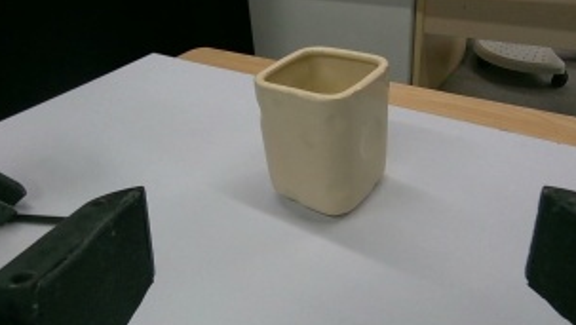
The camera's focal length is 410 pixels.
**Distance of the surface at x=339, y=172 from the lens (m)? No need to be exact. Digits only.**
0.29

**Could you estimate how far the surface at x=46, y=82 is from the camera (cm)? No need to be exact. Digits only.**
119

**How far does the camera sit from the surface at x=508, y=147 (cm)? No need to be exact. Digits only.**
38

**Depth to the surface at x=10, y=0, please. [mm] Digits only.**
1074

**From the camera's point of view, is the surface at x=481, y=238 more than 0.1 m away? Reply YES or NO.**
YES

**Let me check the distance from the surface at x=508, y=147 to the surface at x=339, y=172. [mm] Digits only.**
189

